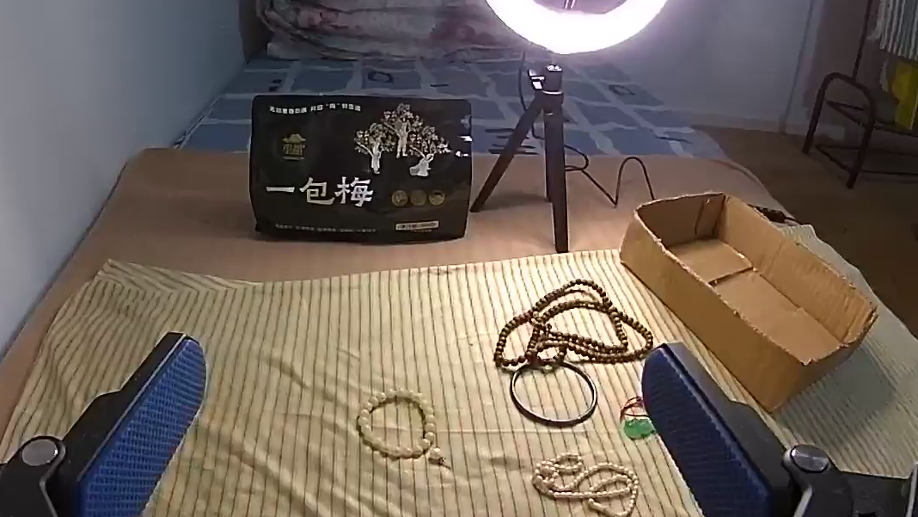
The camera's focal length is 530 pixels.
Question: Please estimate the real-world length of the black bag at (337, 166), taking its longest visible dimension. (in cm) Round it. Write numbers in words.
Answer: Twenty-three centimetres.

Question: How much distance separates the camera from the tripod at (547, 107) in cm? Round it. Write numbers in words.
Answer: Fifty-five centimetres.

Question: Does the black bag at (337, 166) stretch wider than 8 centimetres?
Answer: Yes.

